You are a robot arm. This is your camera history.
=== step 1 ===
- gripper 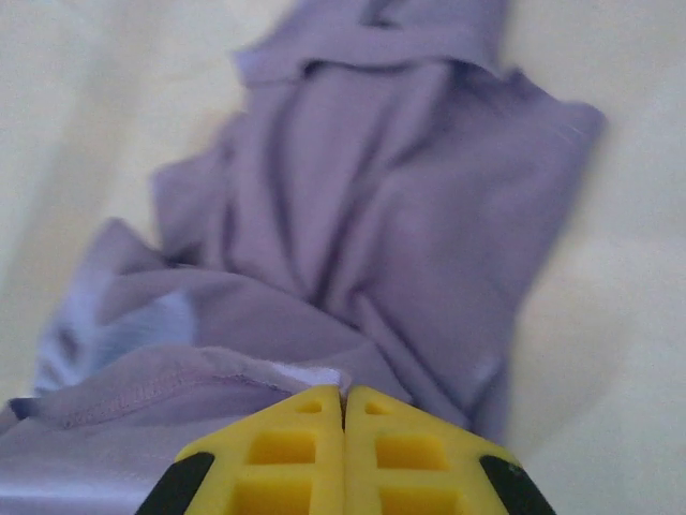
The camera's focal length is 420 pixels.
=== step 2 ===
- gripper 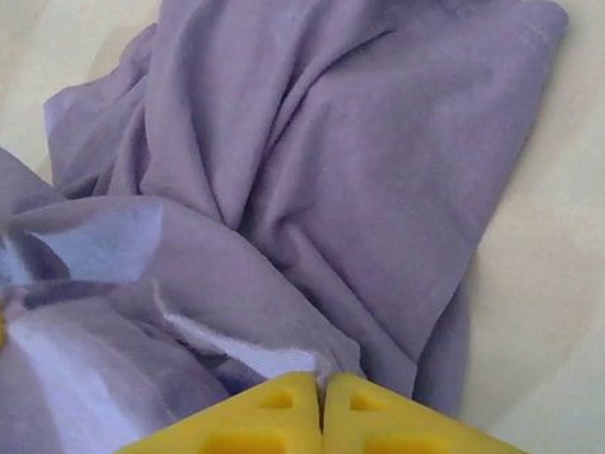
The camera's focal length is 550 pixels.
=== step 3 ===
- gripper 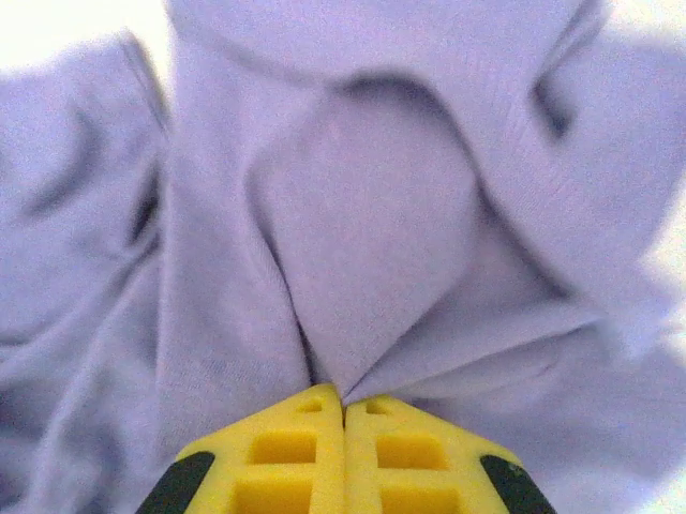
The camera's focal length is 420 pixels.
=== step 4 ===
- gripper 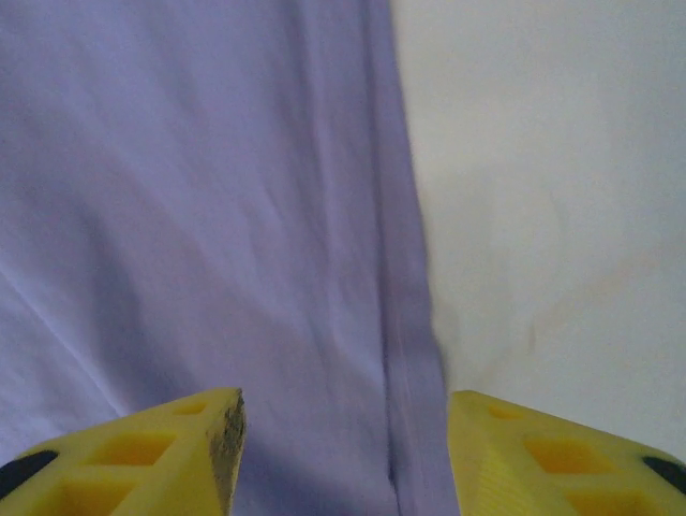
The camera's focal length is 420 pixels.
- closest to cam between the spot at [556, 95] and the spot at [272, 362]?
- the spot at [556, 95]
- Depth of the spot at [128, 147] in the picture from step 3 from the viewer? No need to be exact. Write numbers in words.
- one hundred thirty millimetres
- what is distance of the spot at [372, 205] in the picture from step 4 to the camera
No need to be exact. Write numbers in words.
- one hundred eighty-one millimetres
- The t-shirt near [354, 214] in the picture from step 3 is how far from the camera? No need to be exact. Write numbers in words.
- one hundred six millimetres
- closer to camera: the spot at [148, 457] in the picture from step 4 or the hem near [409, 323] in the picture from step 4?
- the spot at [148, 457] in the picture from step 4
